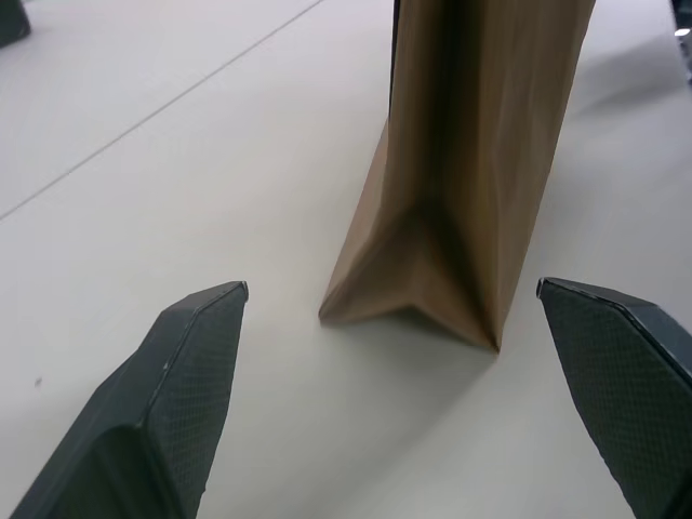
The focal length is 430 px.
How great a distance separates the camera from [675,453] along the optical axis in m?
0.062

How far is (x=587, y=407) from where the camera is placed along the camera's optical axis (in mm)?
85

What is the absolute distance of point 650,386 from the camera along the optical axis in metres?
0.065

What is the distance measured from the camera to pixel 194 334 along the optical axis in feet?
0.226

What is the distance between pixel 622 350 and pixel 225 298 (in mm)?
73

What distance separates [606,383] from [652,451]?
0.013 meters

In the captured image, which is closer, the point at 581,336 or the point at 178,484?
the point at 178,484

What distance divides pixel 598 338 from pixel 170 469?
7.5 centimetres

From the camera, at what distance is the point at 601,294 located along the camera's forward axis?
8.1 cm

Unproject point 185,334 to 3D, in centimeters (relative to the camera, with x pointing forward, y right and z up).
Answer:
(6.7, -2.6, -1.1)

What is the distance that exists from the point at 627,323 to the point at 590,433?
2.7 cm

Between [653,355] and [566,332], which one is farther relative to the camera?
[566,332]

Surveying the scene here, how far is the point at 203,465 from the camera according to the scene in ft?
0.225

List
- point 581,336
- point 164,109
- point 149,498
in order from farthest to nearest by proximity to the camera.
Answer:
1. point 164,109
2. point 581,336
3. point 149,498

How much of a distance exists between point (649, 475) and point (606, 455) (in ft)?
0.035

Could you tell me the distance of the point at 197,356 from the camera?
7.0cm

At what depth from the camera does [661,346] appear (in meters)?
0.064

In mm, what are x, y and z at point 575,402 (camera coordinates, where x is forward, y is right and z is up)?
(89, 48, -30)

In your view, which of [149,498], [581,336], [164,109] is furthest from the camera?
[164,109]

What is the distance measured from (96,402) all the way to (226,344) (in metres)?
0.028

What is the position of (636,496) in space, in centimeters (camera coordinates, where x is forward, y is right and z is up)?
(6.9, 4.7, -3.8)

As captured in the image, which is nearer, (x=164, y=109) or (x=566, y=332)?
(x=566, y=332)

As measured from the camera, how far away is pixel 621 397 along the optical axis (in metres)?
0.073
